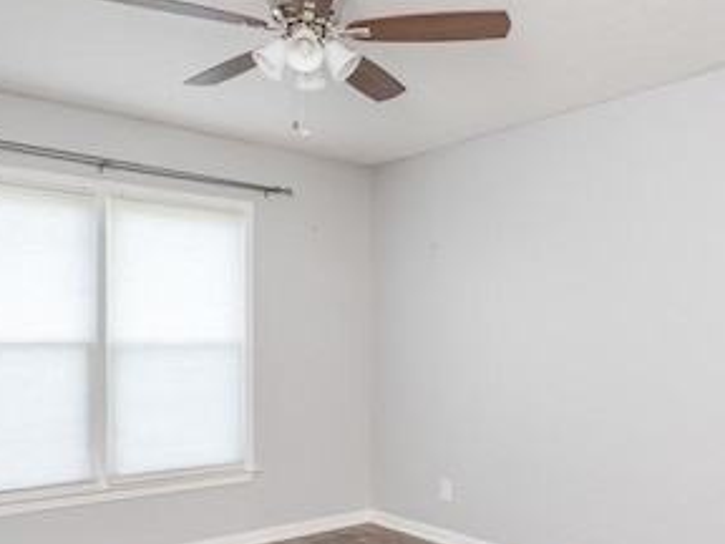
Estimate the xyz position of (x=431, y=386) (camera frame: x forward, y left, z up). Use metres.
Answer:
(4.75, -0.49, -0.81)

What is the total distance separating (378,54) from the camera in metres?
3.32

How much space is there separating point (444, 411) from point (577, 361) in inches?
45.2

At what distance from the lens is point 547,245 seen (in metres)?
4.06

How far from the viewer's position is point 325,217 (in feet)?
17.0

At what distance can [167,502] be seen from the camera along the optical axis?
429 centimetres

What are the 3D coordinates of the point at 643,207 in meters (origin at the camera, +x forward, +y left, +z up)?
(3.59, -1.47, 0.32)

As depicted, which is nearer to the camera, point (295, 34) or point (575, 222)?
point (295, 34)

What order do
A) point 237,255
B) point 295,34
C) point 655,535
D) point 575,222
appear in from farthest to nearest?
1. point 237,255
2. point 575,222
3. point 655,535
4. point 295,34

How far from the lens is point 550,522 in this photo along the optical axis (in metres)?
3.83

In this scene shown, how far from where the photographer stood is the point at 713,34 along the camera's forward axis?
9.73 ft

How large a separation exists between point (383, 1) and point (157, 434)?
286 centimetres

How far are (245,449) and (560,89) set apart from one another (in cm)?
295

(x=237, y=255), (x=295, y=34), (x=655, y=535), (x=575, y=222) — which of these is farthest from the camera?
(x=237, y=255)

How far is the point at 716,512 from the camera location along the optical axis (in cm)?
307

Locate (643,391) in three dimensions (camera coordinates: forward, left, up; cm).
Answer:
(345, -146, -63)

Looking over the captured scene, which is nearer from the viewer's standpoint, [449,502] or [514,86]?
[514,86]

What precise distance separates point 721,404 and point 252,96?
2.86 metres

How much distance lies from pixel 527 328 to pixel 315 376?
1.65 meters

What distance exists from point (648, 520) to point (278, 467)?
247 centimetres

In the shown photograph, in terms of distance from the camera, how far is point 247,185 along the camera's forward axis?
478 centimetres

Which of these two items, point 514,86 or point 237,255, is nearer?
point 514,86

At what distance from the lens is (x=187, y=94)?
3.94 m
